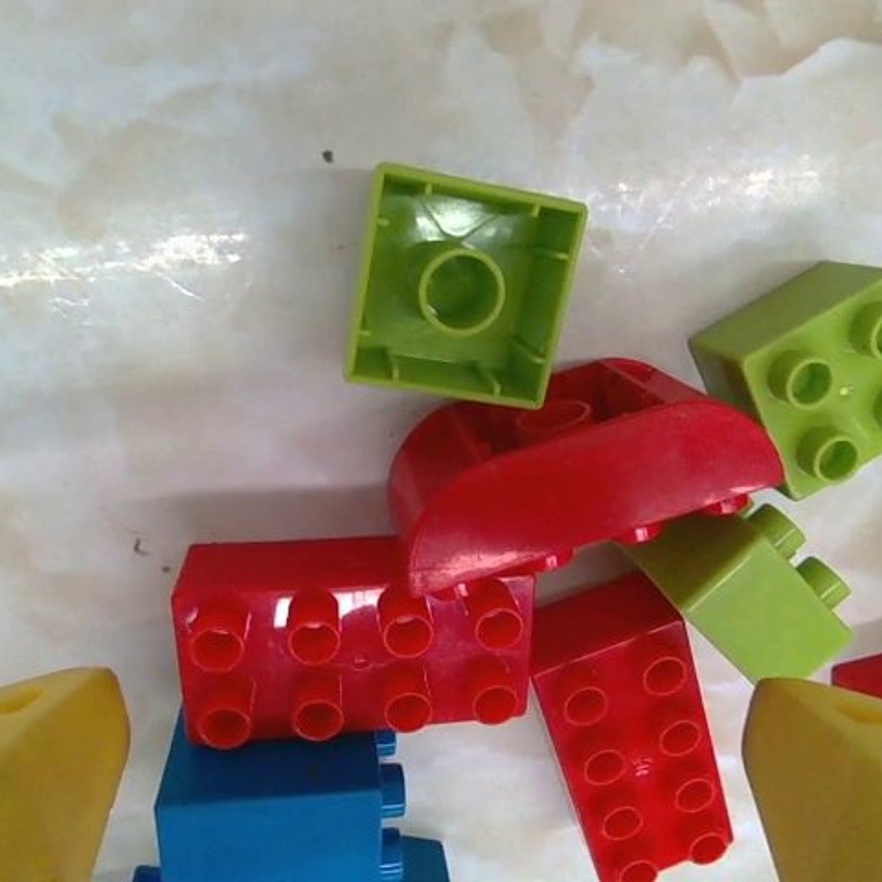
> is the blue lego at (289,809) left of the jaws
yes
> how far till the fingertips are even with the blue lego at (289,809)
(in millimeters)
14 millimeters
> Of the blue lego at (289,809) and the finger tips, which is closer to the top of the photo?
the finger tips
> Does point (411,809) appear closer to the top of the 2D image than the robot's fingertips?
no
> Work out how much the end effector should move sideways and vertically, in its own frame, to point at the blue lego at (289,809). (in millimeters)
left 25 millimeters / down 38 millimeters
